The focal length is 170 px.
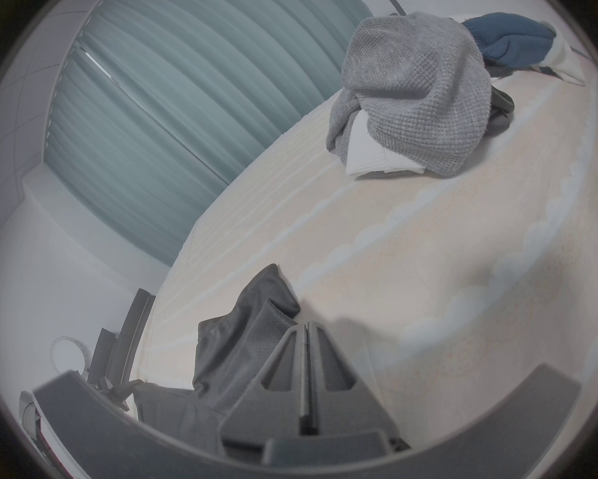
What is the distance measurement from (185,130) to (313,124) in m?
1.145

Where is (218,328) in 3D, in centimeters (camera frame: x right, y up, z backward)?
(-8.2, -9.0, -15.3)

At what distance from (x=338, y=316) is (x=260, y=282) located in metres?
0.086

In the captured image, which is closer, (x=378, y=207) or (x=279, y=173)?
(x=378, y=207)

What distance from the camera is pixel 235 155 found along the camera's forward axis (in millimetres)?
1215

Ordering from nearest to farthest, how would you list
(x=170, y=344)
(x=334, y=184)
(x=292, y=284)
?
1. (x=292, y=284)
2. (x=334, y=184)
3. (x=170, y=344)

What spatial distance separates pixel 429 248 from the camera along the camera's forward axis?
87 mm

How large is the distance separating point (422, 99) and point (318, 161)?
0.679 feet

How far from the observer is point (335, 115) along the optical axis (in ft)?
0.666

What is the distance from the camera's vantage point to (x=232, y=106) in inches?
37.85

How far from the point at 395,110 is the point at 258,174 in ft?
1.755

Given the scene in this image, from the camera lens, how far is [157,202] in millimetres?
1383

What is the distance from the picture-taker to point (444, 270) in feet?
0.246

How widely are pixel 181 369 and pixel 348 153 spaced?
0.377 meters

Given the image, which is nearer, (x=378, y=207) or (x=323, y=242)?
(x=378, y=207)

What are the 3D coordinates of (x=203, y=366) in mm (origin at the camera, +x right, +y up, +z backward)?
(-97, -128, -135)

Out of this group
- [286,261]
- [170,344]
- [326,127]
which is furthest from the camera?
[326,127]

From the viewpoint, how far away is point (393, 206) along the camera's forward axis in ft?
0.402

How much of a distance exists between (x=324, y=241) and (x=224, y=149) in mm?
1374

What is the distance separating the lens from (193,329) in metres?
0.236

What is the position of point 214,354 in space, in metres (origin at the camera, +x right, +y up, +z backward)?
(-0.083, -0.112, -0.138)

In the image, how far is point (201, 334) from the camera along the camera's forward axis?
157 mm

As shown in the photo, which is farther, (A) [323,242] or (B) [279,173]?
(B) [279,173]
